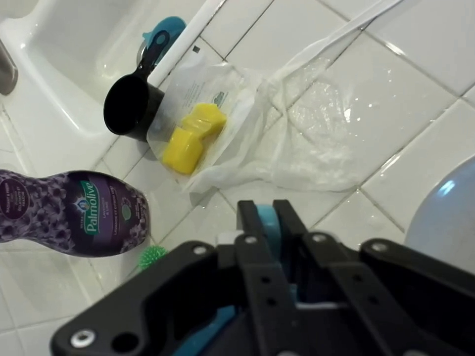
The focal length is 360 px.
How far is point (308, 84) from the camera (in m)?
0.387
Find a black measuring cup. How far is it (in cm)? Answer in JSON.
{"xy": [134, 98], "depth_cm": 46.4}
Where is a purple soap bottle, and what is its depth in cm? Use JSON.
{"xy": [74, 210], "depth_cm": 37.9}
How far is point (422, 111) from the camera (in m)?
0.326
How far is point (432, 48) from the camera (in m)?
0.329
